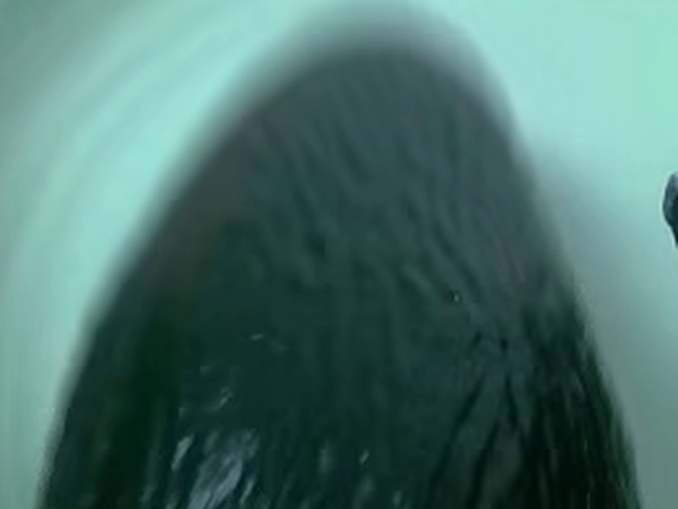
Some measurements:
### camera to the spot at [123, 149] distance pls
In cm, please. Format: JSON
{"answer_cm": 15.4}

### Find the distance between the avocado at [344, 445] and the camera. In cm, please. Format: JSON
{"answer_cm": 8.4}

### At what distance from the camera does the spot at [567, 16] appear? In cm, please. Format: JSON
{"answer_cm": 18.7}

### What's the camera's distance to the spot at [232, 494]? In cm, please. Format: JSON
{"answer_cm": 8.4}

